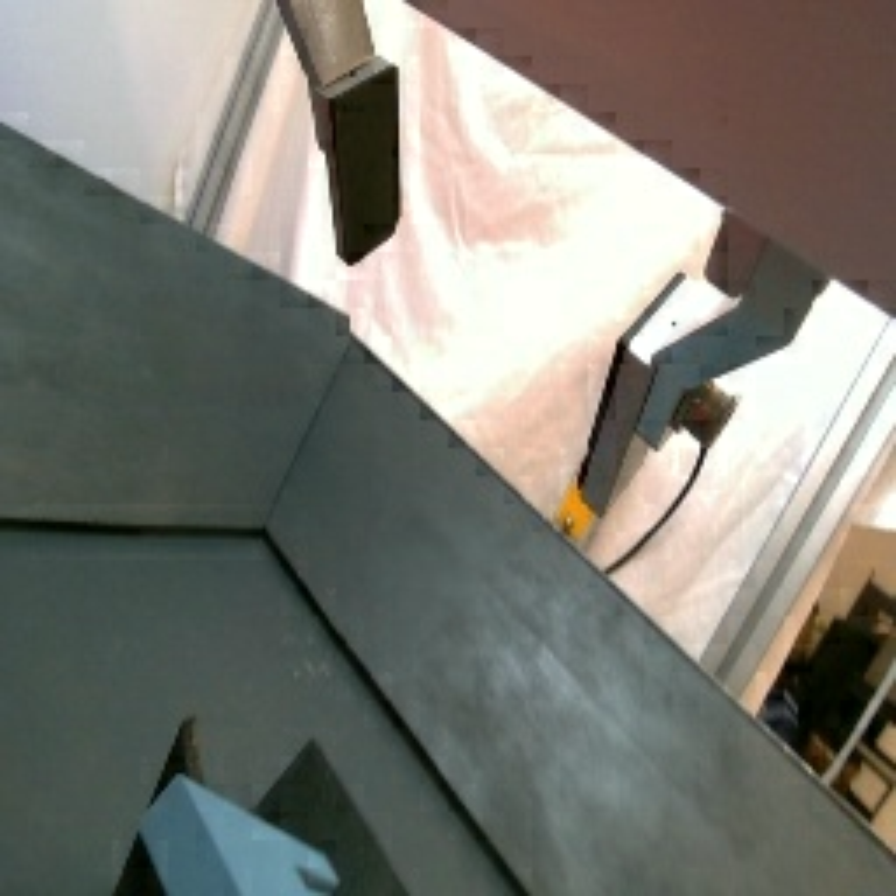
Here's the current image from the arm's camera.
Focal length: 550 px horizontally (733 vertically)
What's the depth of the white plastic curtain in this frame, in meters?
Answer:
roughly 0.670 m
